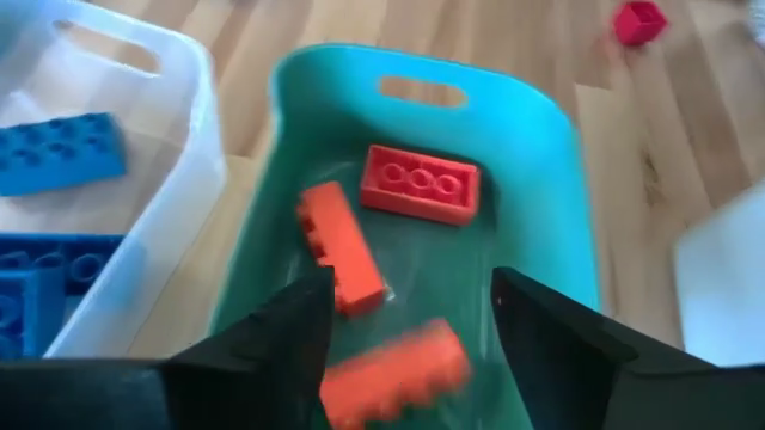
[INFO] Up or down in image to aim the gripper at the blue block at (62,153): Up.
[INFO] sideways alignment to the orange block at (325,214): 1.6 inches left.
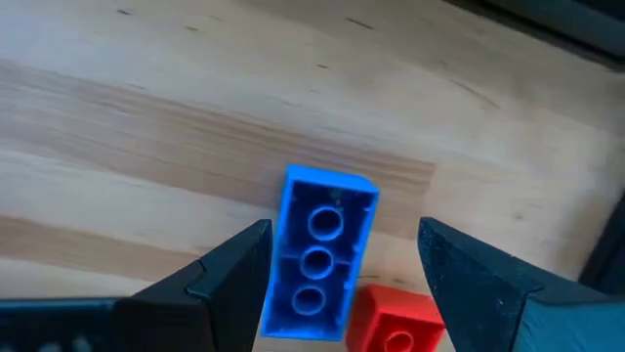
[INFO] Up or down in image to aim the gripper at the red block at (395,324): Down.
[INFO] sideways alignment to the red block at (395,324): 0.9 inches right.
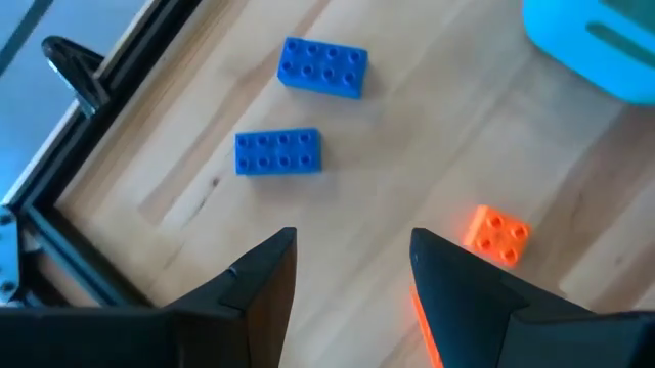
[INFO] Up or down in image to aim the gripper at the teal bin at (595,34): Up.
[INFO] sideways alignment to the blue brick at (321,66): 0.7 inches left.
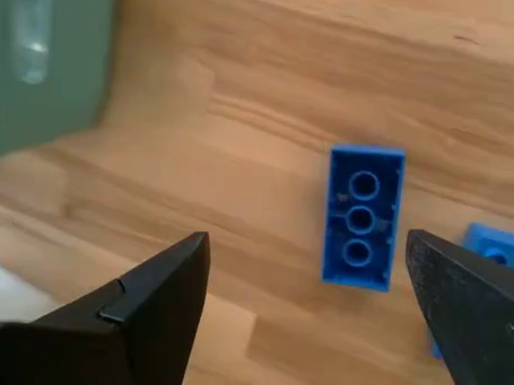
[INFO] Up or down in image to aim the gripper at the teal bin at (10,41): Up.
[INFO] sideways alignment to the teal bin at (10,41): 4.3 inches left.
